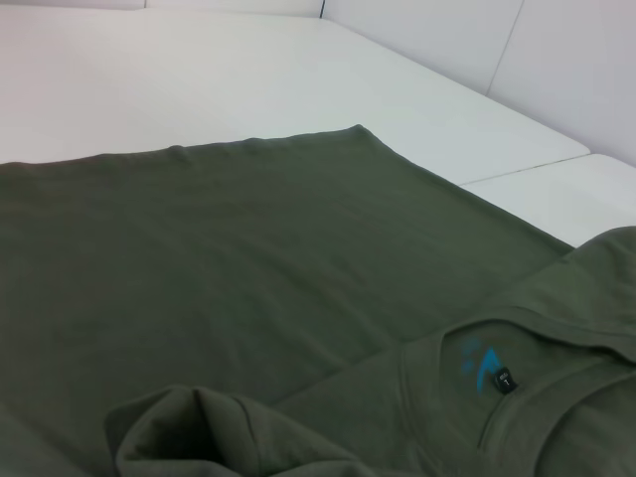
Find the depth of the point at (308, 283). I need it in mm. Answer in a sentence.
The camera sees the point at (308, 283) at a depth of 412 mm.

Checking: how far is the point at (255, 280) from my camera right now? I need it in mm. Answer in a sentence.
Seen from the camera, the point at (255, 280) lies at a depth of 401 mm.

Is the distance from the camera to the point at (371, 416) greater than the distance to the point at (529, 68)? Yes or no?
no

